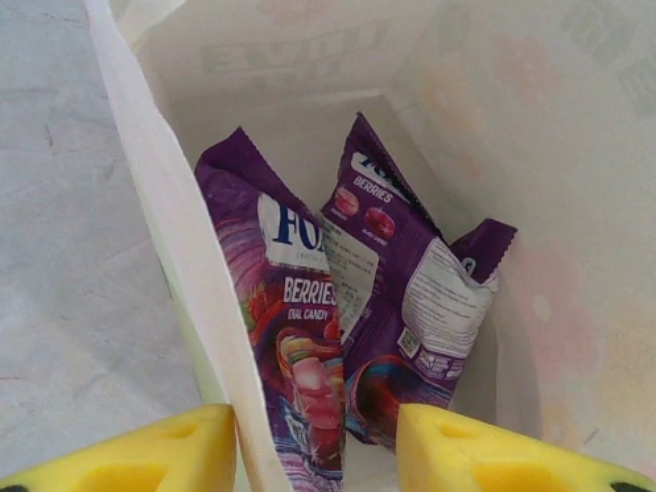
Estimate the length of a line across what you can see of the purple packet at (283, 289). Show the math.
Physical size ≈ 14.9 cm
Edge pixels: (237, 131), (340, 483)
Apparent size = √((340 − 237)² + (483 − 131)²) = 367 px
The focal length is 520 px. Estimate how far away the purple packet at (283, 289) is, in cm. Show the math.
Depth = focal length × physical size / apparent size = 520 × 14.9 / 367 = 21.1 cm
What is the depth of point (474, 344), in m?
0.282
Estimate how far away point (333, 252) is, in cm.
27.4
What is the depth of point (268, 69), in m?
0.215
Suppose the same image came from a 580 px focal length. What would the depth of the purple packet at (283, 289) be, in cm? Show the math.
Depth = focal length × physical size / apparent size = 580 × 14.9 / 367 = 23.5 cm
